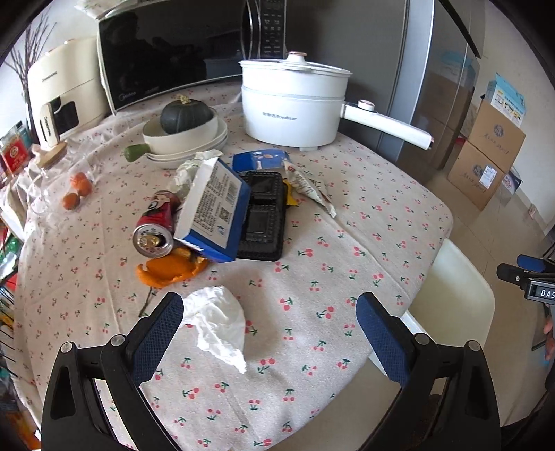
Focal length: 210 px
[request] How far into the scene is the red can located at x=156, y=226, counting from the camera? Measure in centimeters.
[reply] 20.0 cm or so.
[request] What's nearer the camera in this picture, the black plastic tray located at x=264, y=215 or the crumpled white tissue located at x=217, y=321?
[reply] The crumpled white tissue, by the look of it.
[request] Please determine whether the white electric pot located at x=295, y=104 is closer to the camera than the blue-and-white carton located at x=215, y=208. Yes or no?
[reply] no
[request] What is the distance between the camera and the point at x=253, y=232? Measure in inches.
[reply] Roughly 8.7 in.
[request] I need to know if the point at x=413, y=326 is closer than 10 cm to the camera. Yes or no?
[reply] no
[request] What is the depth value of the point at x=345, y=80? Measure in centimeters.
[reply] Looks like 31.8 cm.
